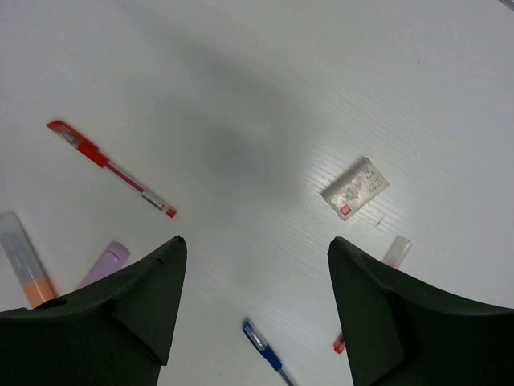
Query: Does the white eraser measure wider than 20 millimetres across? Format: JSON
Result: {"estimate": true}
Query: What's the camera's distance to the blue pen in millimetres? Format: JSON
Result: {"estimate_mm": 342}
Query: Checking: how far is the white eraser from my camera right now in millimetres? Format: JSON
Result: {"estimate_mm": 293}
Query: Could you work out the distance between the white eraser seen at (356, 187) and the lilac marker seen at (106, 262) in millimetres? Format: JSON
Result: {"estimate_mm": 259}
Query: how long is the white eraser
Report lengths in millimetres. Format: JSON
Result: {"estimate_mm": 54}
